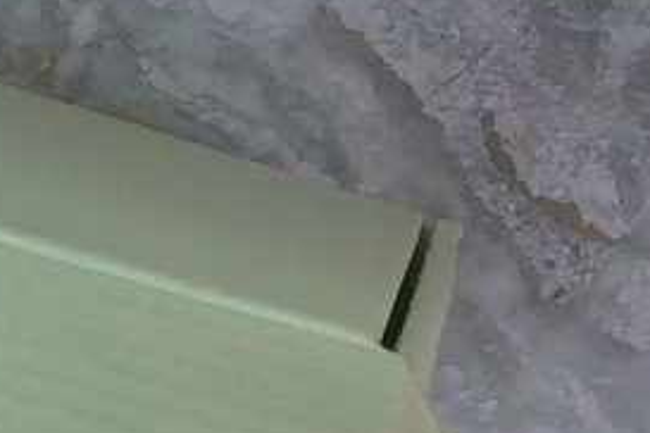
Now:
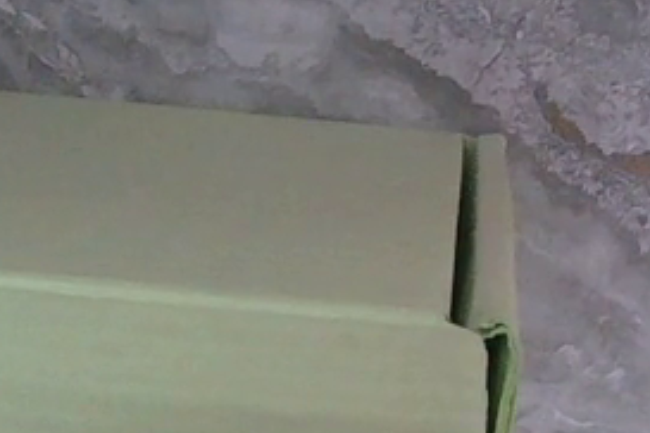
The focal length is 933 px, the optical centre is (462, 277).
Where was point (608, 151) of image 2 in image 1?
[535, 192]
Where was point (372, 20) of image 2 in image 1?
[350, 9]
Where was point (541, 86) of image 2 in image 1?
[489, 115]
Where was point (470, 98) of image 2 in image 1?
[420, 107]
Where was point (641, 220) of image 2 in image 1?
[549, 264]
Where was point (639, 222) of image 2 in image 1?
[547, 266]
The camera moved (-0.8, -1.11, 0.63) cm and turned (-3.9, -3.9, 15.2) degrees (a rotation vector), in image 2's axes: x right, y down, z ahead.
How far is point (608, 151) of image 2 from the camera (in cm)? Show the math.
Same point in image 1: (535, 192)
Lens distortion: small
With the camera's turn undone = (535, 192) rotated by (3.9, 3.9, -15.2) degrees = (566, 102)
Parallax in y = 102 - 151 = -49 px
Pixels from centre = 102 - 277 = -175 px
Depth = (focal length × move down - pixels from centre × move ahead) / parallax = (933 × (-1.11) - (-175) × 0.63) / (-49) = (-1035.63 - (-110.25)) / (-49) = -925.38 / (-49) = 18.9 cm
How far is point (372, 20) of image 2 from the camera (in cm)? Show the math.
Same point in image 1: (350, 9)
Lens distortion: small
With the camera's turn undone = (350, 9) rotated by (3.9, 3.9, -15.2) degrees = (336, -27)
Parallax in y = -27 - 20 = -47 px
Pixels from centre = -27 - 277 = -304 px
Depth = (focal length × move down - pixels from centre × move ahead) / parallax = (933 × (-1.11) - (-304) × 0.63) / (-47) = (-1035.63 - (-191.52)) / (-47) = -844.11 / (-47) = 18.0 cm
